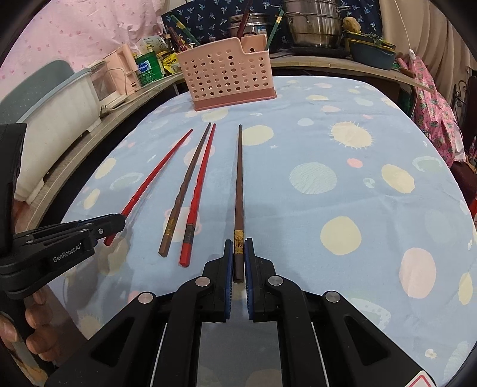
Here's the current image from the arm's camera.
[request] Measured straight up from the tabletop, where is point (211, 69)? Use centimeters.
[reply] Around 8.5 cm.
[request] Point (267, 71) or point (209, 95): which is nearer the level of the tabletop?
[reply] Point (209, 95).
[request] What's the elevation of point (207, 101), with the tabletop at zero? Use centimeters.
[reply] Around 1.5 cm.
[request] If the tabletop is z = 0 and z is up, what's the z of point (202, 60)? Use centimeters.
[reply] Around 11.0 cm.
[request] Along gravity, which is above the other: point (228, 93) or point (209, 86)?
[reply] Point (209, 86).
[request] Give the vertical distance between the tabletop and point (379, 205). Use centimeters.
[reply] Around 0.0 cm.
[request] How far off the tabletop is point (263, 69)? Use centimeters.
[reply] Around 6.3 cm.
